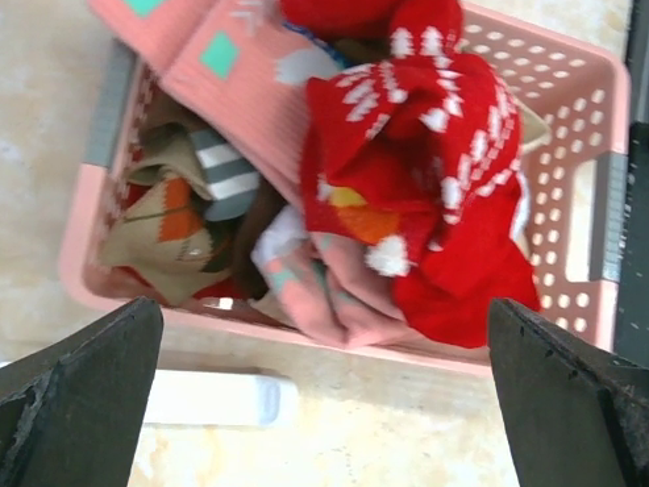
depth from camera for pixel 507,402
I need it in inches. 5.3 inches
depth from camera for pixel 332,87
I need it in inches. 9.4 inches
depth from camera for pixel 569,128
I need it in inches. 15.1 inches
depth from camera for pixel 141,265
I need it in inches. 11.9 inches
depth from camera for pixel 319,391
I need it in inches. 14.3 inches
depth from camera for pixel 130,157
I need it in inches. 11.5 inches
